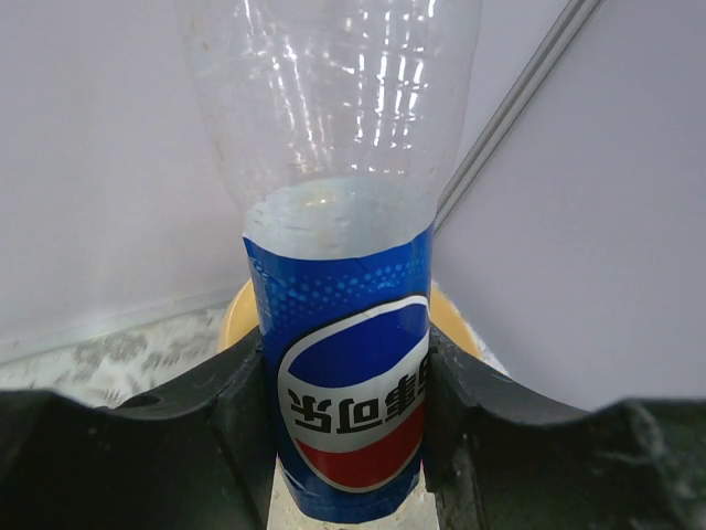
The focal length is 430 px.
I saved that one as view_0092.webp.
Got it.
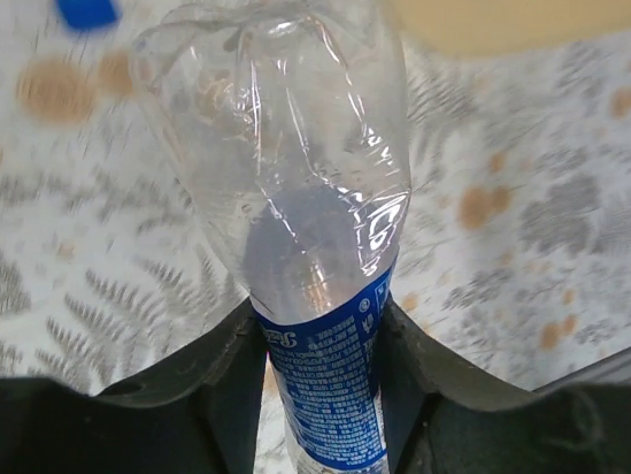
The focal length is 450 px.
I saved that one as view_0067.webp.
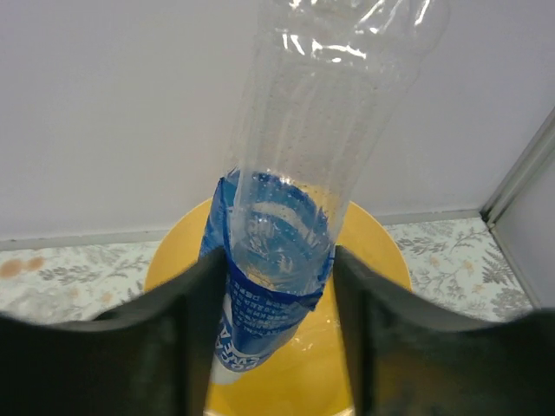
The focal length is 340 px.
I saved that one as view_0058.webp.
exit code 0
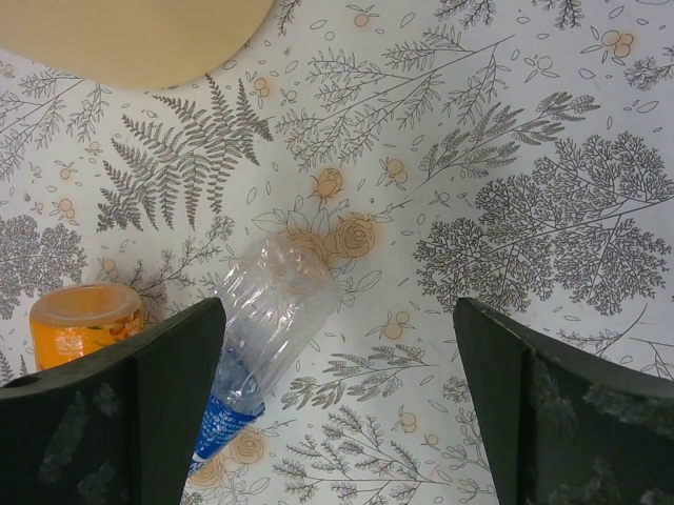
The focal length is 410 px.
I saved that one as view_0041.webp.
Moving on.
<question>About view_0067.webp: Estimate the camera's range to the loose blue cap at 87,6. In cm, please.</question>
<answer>23.5 centimeters</answer>
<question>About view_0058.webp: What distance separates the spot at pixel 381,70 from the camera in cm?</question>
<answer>42.6 centimeters</answer>
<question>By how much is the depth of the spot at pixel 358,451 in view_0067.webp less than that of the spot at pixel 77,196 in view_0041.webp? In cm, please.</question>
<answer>17.9 centimeters</answer>
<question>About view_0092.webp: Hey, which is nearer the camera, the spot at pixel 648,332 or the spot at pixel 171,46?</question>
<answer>the spot at pixel 171,46</answer>
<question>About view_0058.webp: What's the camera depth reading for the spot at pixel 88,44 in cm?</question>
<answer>37.6 centimeters</answer>
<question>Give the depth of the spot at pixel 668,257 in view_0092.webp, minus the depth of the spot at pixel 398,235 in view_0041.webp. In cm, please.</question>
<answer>30.6 centimeters</answer>
